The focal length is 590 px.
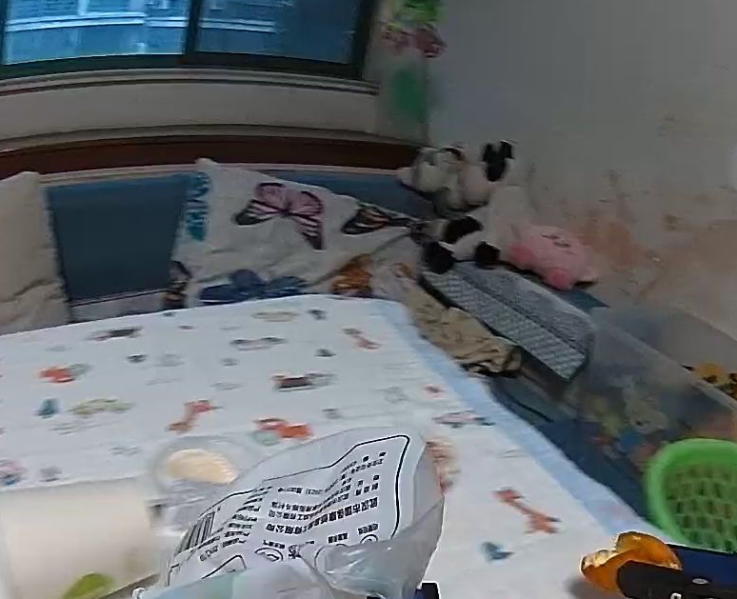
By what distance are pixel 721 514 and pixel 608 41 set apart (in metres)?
1.206

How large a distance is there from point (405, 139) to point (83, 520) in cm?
193.1

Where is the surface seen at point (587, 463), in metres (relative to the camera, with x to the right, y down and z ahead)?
(0.397, 0.282, 0.975)

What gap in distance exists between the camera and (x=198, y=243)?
1.256 meters

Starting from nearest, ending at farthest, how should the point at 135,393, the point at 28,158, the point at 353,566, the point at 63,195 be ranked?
1. the point at 353,566
2. the point at 135,393
3. the point at 63,195
4. the point at 28,158

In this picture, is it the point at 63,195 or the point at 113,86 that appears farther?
the point at 113,86

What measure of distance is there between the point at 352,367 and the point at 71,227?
3.094 ft

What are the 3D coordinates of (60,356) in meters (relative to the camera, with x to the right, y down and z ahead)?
(-0.295, 0.039, 0.510)

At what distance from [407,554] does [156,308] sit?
1262 mm

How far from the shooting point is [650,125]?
121.2 cm

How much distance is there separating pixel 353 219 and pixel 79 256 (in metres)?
0.642

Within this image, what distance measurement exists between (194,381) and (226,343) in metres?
0.083

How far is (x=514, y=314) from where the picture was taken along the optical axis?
1312 mm

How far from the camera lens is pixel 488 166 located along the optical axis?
1.470 m

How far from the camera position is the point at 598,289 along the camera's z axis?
1372 millimetres

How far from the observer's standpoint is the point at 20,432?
38.6 cm

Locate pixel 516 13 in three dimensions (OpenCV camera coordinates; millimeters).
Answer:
(410, -870, 1556)

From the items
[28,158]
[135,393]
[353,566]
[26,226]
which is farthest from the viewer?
[28,158]

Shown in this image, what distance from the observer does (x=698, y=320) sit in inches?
43.75

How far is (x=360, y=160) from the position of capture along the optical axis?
1816 millimetres

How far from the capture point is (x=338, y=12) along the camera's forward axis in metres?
2.185

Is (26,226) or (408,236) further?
(408,236)

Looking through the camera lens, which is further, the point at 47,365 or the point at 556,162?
the point at 556,162
